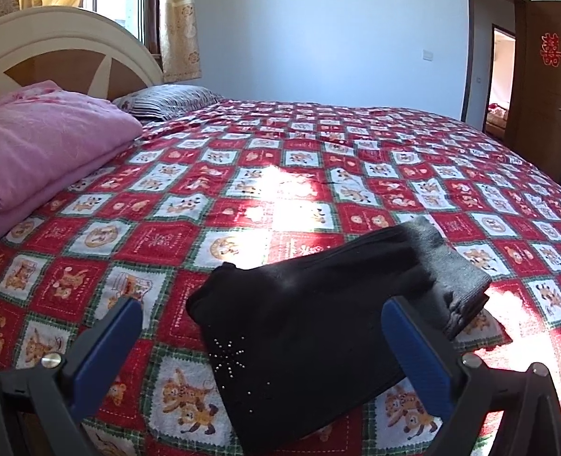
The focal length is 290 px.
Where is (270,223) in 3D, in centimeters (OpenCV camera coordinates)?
(-1.4, -0.6, 40.5)

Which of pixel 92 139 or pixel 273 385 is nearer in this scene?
pixel 273 385

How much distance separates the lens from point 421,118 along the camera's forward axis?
52.06 inches

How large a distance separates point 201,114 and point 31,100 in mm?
735

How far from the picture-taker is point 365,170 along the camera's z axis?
2.096ft

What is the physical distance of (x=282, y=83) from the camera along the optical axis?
86.41 inches

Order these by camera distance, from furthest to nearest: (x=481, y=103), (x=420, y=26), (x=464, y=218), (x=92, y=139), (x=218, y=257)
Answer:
(x=481, y=103) → (x=420, y=26) → (x=92, y=139) → (x=464, y=218) → (x=218, y=257)

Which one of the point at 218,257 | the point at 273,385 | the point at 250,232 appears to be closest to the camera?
the point at 273,385

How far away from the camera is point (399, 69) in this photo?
80.95 inches

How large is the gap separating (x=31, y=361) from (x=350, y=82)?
8.330 ft

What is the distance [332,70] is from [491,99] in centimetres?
337.5

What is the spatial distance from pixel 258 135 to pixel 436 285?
0.68m

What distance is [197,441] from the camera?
0.18 meters

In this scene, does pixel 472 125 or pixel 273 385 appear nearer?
pixel 273 385

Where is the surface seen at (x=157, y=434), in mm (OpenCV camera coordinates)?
(-97, 172, 177)

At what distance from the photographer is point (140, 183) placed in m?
0.51

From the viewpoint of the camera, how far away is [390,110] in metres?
1.43

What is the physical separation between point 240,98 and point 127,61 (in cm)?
125.9

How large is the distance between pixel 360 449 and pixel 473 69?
4834mm

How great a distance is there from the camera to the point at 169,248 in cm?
34.2

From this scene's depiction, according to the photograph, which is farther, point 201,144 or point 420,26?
point 420,26

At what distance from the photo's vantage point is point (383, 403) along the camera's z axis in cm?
20.3

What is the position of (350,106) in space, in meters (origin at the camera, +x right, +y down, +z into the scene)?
(0.614, -1.028, 2.260)
